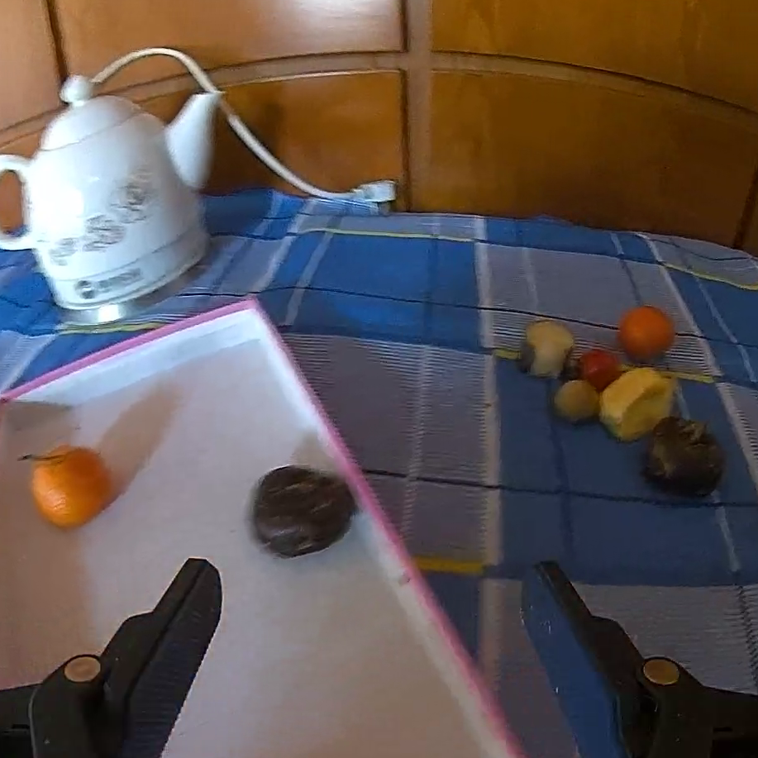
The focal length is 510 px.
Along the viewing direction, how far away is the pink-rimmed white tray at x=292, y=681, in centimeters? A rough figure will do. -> 18cm
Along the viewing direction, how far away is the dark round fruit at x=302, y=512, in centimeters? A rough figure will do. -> 20cm
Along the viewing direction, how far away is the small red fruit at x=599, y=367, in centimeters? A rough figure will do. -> 28cm
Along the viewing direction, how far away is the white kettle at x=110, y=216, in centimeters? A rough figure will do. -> 31cm
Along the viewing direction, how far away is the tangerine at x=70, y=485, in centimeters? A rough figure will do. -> 21cm
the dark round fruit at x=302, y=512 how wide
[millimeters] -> 42mm
